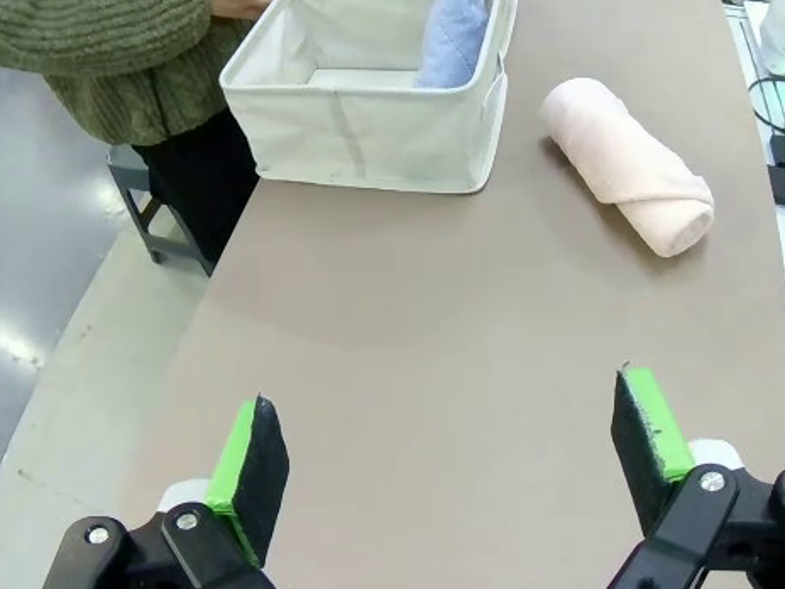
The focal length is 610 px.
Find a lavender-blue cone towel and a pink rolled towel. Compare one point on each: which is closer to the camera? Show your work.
Lavender-blue cone towel: pixel (454, 22), depth ≈ 62.2 cm
Pink rolled towel: pixel (631, 158), depth ≈ 55.3 cm
Depths: 55.3 < 62.2
Closer to the camera: pink rolled towel
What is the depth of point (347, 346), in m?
0.568
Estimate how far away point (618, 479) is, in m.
0.446
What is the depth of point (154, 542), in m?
0.088
